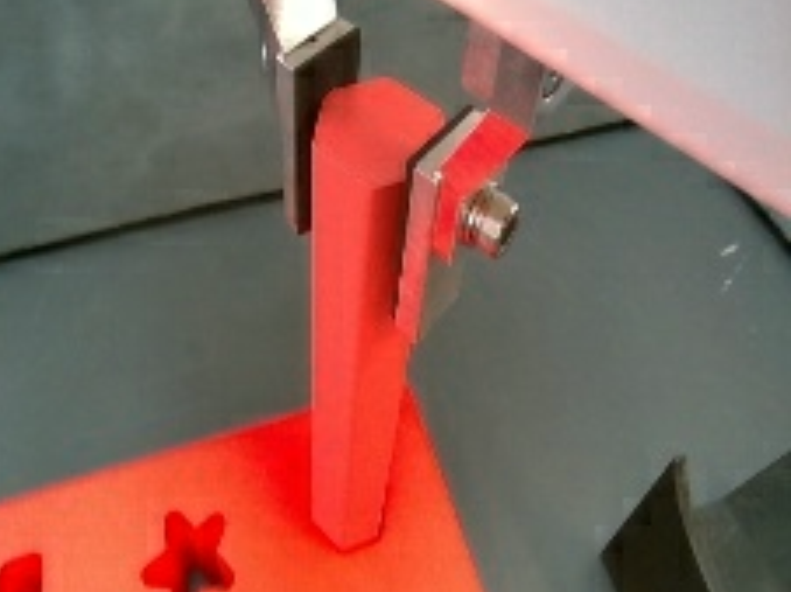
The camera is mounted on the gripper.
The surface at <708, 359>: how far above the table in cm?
Approx. 0.0 cm

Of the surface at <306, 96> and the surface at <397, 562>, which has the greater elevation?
The surface at <306, 96>

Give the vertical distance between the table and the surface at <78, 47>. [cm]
Approx. 7.6 cm

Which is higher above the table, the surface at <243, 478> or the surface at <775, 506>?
The surface at <243, 478>

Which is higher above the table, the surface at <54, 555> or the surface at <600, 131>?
The surface at <54, 555>

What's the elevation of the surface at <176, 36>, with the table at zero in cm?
Approx. 7.4 cm

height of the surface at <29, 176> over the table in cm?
Approx. 3.4 cm

